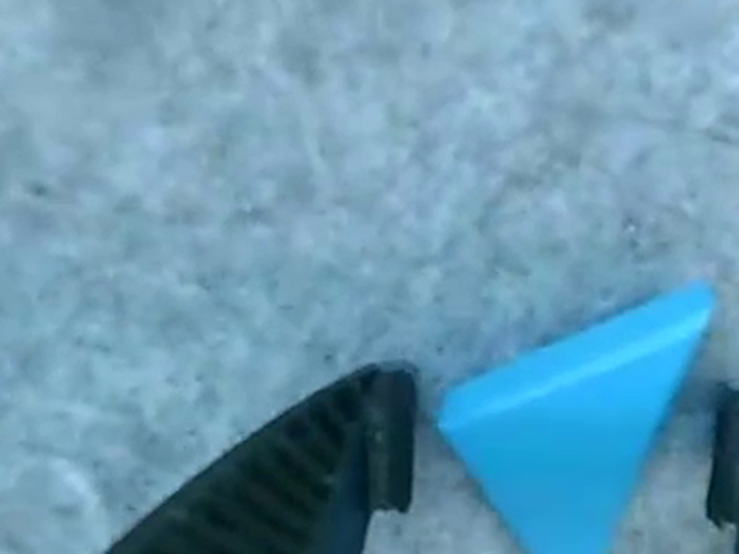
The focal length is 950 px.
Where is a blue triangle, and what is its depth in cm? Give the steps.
Position in the image: (582, 426)
Opposite edges: (482, 375), (647, 450)
Size in pixels = √((647 − 482)² + (450 − 375)²) = 181 px
Actual size ≈ 2.1 cm
Distance from the camera = focal length × actual size / size in pixels = 950 × 2.1 / 181 = 11.0 cm
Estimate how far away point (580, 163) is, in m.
0.102
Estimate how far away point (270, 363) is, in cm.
11.5
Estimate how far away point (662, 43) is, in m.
0.096
